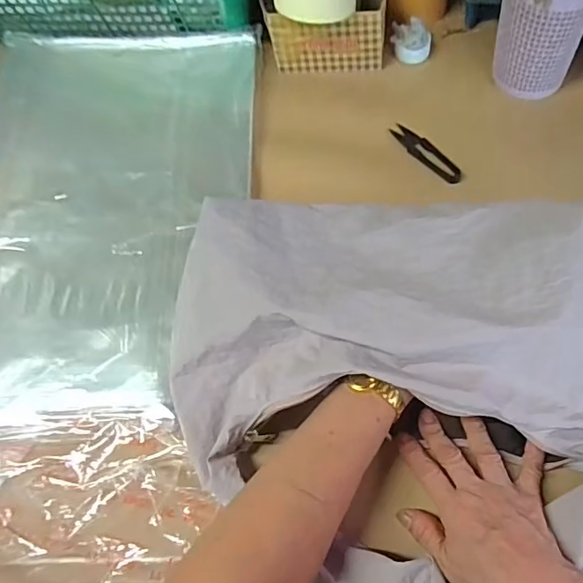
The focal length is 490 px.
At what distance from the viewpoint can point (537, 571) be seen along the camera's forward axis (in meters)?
0.266

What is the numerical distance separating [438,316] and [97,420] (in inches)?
11.39

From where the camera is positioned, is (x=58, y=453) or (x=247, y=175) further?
(x=247, y=175)

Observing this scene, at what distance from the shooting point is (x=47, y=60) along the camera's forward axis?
646mm

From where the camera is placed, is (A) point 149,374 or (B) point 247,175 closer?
(A) point 149,374

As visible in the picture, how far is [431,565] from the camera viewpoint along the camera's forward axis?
30.9cm

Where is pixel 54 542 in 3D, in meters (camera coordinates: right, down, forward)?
(-0.171, 0.187, 0.375)

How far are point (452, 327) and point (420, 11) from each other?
1.464 ft

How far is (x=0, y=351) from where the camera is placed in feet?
1.520

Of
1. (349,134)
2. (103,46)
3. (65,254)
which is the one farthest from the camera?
(103,46)

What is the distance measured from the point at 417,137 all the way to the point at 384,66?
114 mm

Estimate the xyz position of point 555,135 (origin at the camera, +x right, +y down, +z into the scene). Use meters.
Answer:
(0.290, -0.167, 0.531)

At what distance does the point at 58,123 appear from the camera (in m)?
0.595

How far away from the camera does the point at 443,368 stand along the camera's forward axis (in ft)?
1.106

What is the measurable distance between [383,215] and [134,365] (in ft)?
0.808

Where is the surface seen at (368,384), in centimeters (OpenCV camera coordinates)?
(5.7, 6.9, 34.8)

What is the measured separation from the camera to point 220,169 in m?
0.546

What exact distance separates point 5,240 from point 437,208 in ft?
1.259

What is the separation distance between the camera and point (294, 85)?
1.988ft

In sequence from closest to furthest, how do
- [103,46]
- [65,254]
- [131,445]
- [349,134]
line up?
[131,445]
[65,254]
[349,134]
[103,46]

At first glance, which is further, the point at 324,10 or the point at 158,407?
the point at 324,10

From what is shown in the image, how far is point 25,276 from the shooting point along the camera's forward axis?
0.505 metres

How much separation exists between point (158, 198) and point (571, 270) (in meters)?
0.384
